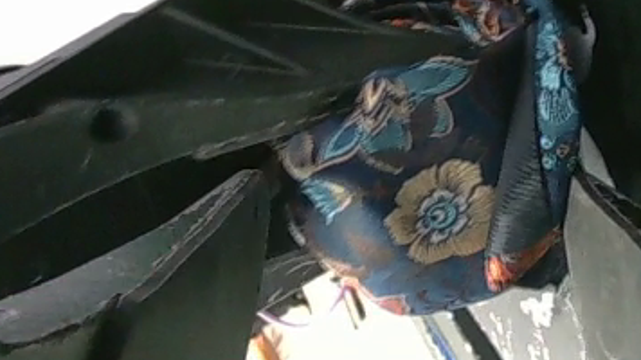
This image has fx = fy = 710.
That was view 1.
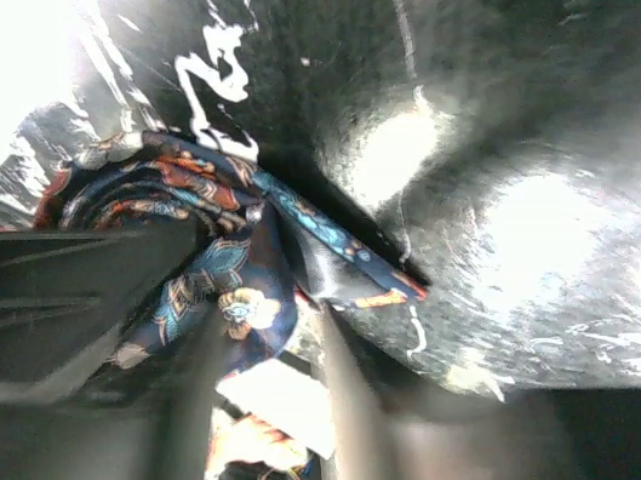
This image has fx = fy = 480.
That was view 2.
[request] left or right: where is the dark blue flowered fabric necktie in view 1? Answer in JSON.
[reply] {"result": "right"}
